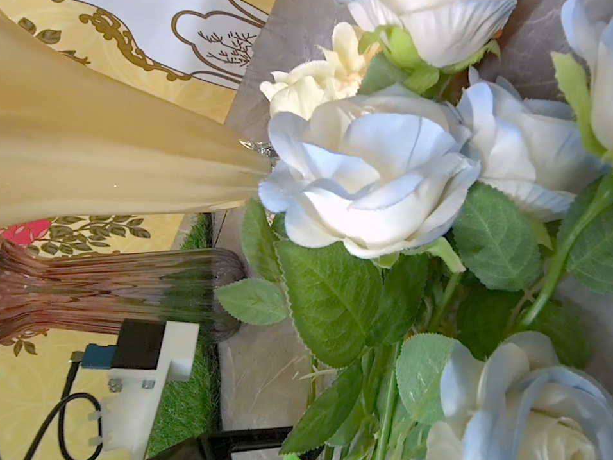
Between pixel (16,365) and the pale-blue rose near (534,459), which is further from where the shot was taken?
Pixel (16,365).
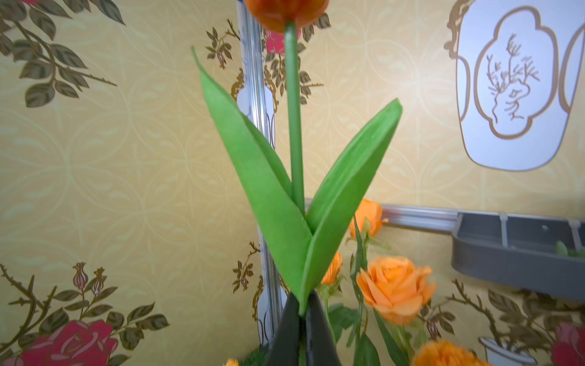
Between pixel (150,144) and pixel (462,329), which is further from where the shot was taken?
Pixel (150,144).
